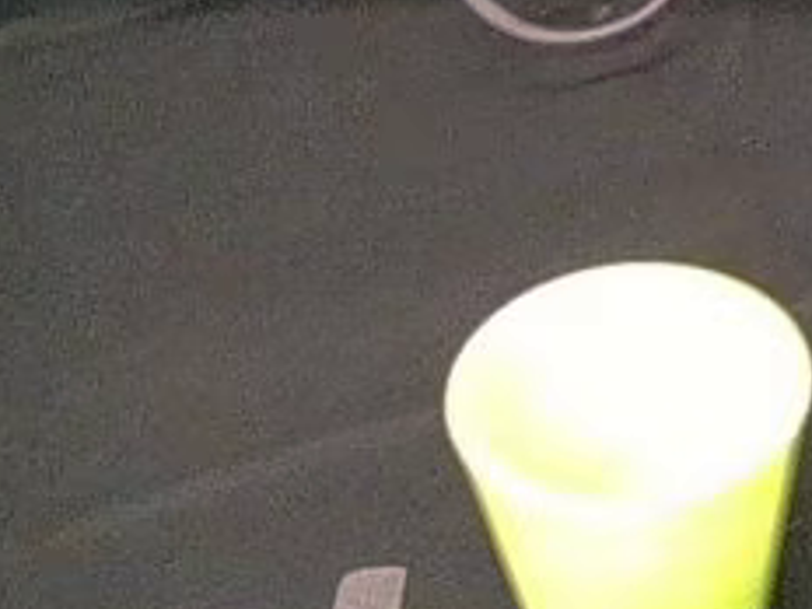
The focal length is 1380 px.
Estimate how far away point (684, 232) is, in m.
0.414
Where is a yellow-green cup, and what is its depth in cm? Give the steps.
Position in the image: (628, 404)
Endpoints: (463, 462), (782, 527)
Apparent span = sqrt((782 - 463)^2 + (527 - 462)^2) = 326 px
Physical span: about 5.9 cm
Distance = focal length * physical span / apparent span = 1380 * 5.9 / 326 = 25.0 cm
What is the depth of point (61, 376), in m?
0.384
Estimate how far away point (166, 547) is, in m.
0.334
